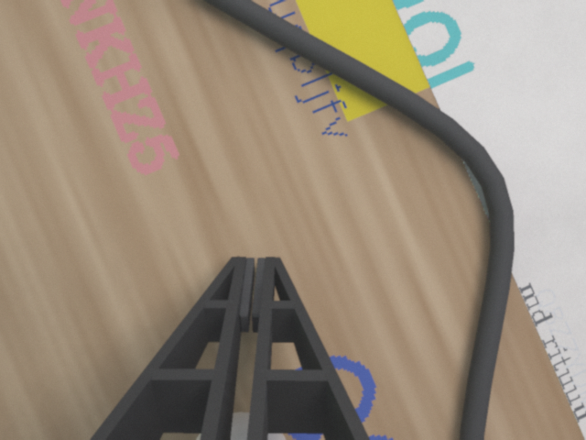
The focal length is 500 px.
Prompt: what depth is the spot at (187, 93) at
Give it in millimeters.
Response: 147

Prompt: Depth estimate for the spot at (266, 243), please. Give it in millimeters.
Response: 147

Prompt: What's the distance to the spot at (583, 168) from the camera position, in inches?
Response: 5.9

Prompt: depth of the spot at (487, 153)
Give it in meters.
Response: 0.143

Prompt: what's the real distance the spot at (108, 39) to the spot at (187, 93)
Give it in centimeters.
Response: 2.7

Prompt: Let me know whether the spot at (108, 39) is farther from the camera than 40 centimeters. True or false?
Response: False

